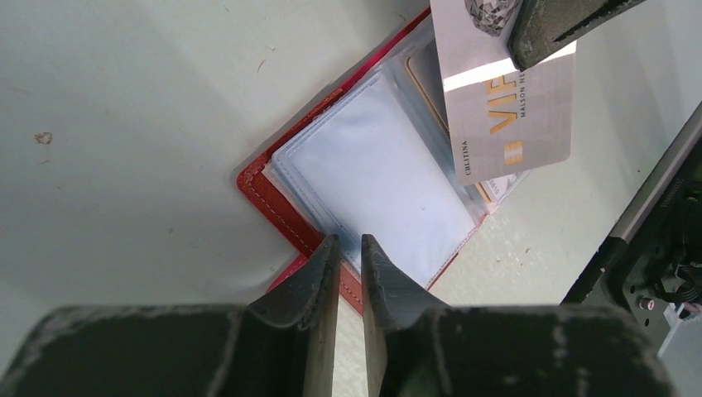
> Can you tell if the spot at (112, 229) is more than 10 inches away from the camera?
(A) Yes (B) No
B
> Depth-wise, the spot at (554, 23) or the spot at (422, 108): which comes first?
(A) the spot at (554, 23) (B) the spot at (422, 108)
A
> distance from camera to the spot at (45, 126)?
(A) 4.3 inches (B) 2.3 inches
A
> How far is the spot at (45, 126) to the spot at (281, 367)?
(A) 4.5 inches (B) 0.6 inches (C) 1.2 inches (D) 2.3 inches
A
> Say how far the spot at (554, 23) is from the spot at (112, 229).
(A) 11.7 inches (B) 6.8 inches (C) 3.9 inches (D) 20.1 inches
B
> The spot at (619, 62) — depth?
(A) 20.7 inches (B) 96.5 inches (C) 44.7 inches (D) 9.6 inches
D
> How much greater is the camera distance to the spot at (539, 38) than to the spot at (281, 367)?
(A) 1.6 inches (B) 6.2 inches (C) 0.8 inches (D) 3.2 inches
D
